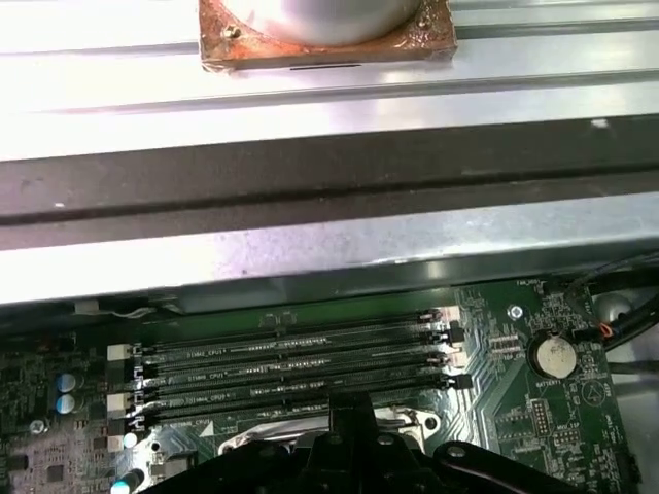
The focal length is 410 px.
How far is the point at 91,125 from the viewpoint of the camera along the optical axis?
0.23 meters

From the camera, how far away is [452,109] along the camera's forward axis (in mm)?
251

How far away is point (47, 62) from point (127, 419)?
0.21m

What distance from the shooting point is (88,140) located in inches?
9.01

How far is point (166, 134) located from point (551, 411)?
25.2 centimetres

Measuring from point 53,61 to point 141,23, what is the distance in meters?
0.06

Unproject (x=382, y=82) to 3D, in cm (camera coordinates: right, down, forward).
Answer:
(3.4, -10.4, 25.1)

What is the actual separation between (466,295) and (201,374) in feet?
0.44

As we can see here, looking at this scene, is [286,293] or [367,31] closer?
[286,293]

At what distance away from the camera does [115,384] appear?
0.560ft

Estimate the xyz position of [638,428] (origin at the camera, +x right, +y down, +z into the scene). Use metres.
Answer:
(0.164, 0.093, 0.213)

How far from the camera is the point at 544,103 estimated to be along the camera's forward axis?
256mm

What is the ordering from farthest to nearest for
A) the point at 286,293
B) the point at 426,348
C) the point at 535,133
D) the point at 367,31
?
the point at 367,31 > the point at 426,348 > the point at 286,293 > the point at 535,133

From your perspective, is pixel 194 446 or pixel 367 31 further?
pixel 367 31

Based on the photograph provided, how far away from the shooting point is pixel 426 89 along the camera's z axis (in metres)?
0.25

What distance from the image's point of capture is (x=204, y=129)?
237 millimetres

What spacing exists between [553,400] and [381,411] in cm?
8.6

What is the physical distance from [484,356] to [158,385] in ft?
0.51

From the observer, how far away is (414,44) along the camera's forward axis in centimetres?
24.9

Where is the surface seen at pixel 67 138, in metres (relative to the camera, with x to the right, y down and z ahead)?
(-0.146, -0.064, 0.228)

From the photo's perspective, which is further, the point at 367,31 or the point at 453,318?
the point at 367,31

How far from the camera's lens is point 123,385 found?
171 millimetres

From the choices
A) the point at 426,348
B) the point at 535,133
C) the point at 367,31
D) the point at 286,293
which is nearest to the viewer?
the point at 535,133
